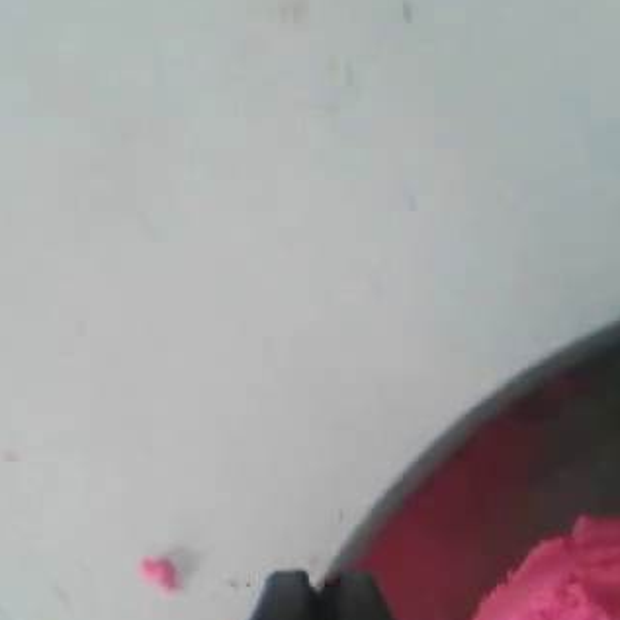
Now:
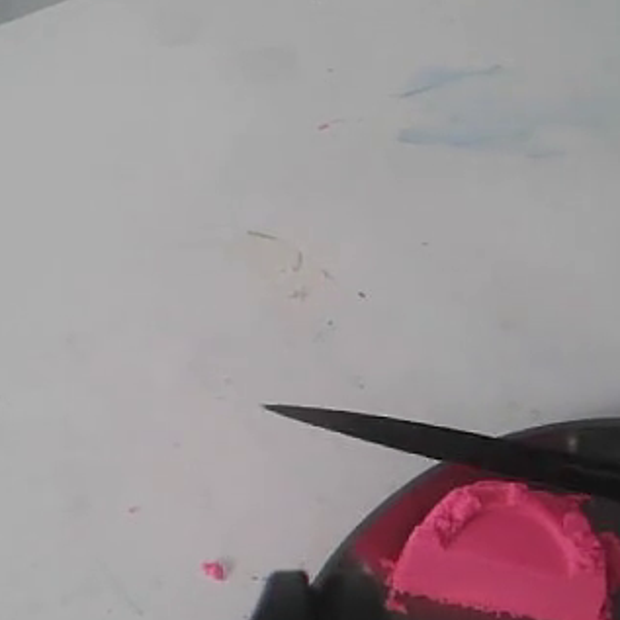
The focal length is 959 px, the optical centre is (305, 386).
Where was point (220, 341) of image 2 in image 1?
[154, 136]
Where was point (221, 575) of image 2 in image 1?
[175, 582]
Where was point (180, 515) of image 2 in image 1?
[99, 468]
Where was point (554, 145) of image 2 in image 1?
out of view
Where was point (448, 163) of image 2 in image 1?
out of view
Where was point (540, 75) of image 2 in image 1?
out of view
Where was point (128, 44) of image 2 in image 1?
out of view
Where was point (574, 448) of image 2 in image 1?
out of view
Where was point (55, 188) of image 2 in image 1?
out of view
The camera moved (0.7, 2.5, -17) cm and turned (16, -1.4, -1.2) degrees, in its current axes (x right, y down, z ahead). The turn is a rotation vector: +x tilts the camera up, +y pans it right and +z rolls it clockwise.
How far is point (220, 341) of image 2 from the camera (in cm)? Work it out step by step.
Match in image 1: (154, 136)
Lens distortion: small
With the camera's turn undone = (154, 136) rotated by (-16, 1.4, 1.2) degrees = (185, 407)
Shift in y = 407 − 341 = 66 px
Pixels from centre = 407 − 386 = 21 px
Depth = (focal length × move down − pixels from centre × move ahead) / shift = (959 × 2.5 − 21 × (-17)) / 66 = (2397.5 − (-357)) / 66 = 2754.5 / 66 = 41.7 cm
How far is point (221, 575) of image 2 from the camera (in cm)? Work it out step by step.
Match in image 1: (175, 582)
Lens distortion: small
With the camera's turn undone = (175, 582) rotated by (-16, 1.4, 1.2) degrees = (179, 882)
Shift in y = 882 − 575 = 307 px
Pixels from centre = 882 − 386 = 496 px
Depth = (focal length × move down − pixels from centre × move ahead) / shift = (959 × 2.5 − 496 × (-17)) / 307 = (2397.5 − (-8432)) / 307 = 10829.5 / 307 = 35.3 cm
